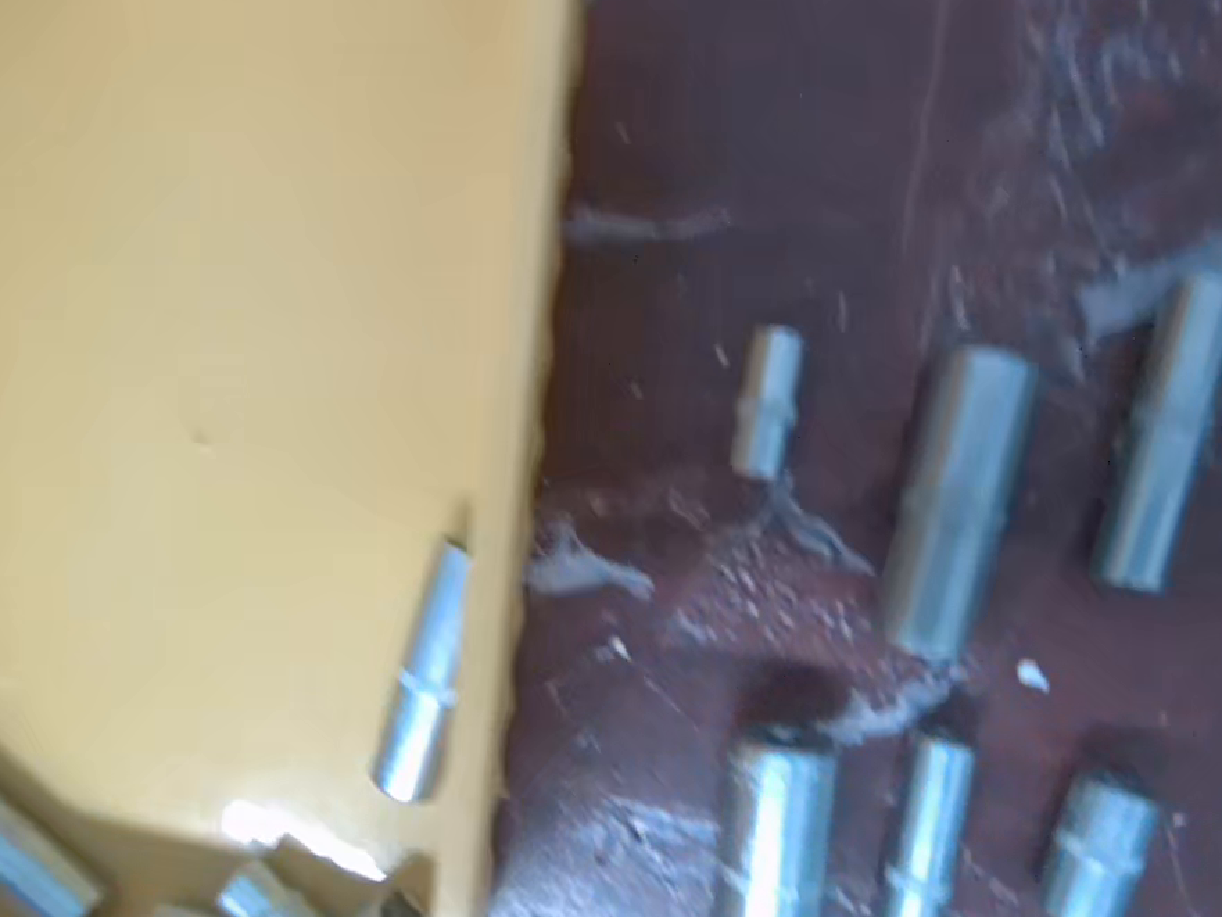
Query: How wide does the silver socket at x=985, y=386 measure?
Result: ~1.7 cm
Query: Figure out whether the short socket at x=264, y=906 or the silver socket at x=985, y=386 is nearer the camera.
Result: The silver socket
